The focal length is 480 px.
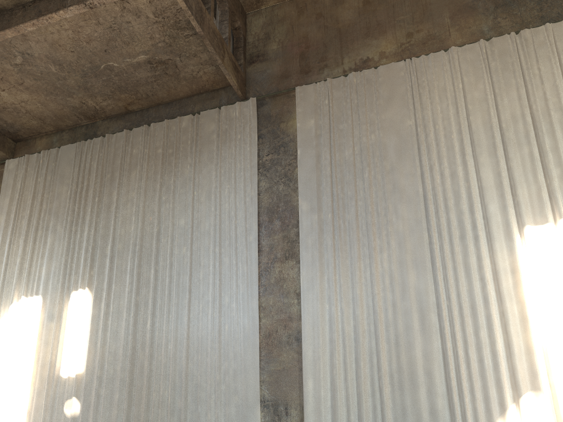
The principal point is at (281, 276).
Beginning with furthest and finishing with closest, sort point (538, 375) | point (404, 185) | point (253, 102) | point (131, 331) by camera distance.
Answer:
point (253, 102), point (131, 331), point (404, 185), point (538, 375)

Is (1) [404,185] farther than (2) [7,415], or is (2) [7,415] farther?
(2) [7,415]

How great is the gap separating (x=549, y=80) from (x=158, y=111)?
9.05 metres

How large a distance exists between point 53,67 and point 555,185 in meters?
11.1

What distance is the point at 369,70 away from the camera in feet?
35.0

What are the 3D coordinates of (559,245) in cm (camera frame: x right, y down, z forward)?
(482, -53, 838)

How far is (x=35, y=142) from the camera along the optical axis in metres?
13.9

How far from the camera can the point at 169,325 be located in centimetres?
1042

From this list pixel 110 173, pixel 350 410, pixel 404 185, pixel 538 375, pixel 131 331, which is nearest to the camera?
pixel 538 375

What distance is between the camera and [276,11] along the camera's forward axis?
12.3 meters

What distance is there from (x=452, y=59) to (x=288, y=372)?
24.0 ft

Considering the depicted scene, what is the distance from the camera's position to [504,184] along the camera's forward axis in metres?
8.91

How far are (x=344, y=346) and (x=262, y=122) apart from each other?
5.75 metres

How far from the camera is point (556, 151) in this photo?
8.83 metres

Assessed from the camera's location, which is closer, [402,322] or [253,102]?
[402,322]

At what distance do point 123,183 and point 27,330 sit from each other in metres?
4.26

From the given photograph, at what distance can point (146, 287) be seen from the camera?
10885 mm

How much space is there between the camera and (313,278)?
31.6 feet

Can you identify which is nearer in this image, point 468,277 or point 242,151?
point 468,277

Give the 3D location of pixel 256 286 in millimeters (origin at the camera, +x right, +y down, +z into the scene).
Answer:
(-519, 201, 10024)

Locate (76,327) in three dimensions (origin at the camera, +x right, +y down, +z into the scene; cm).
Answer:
(-474, 118, 1118)

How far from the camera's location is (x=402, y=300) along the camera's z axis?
8.93m

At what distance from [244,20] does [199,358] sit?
8.68 meters
